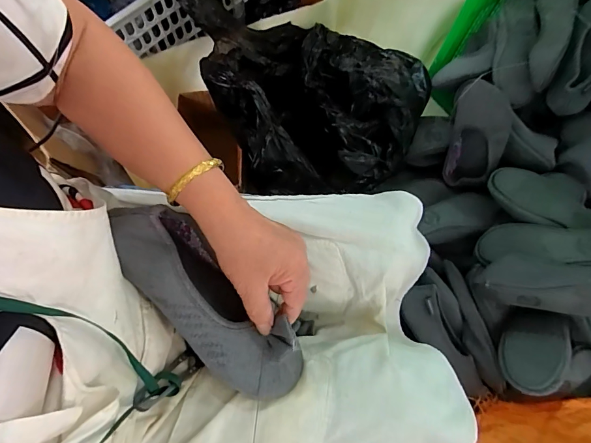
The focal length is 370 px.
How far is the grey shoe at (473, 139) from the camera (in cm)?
72.2
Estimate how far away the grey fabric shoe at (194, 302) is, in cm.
36.5
